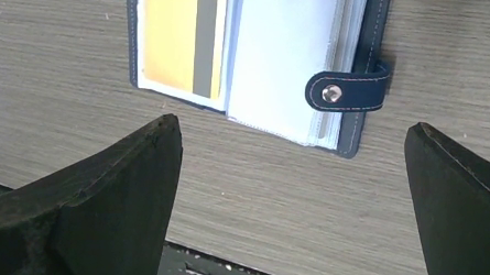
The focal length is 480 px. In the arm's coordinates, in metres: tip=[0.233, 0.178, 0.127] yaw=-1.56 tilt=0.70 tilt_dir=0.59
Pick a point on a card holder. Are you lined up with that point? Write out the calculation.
Card holder: at (256, 28)
Spot straight below the gripper: (389, 46)
Gap right in the picture ≈ -0.072 m
Gap up in the picture ≈ 0.005 m
Picture right, in the arm's axes = (cos(yaw), sin(yaw)) = (cos(-1.56), sin(-1.56)) = (0.011, -1.000)
Picture up, in the arm's axes = (-sin(yaw), cos(yaw)) = (1.000, 0.011)
Move = gap right × picture right + gap up × picture up = -0.072 × (0.011, -1.000) + 0.005 × (1.000, 0.011) = (0.004, 0.072) m
New position = tip + move = (0.233, 0.178) + (0.004, 0.072) = (0.237, 0.250) m
Length of the move = √(0.004² + 0.072²) = 0.072 m
Lined up (within 0.02 m)? 0.072 ≥ 0.02, so no
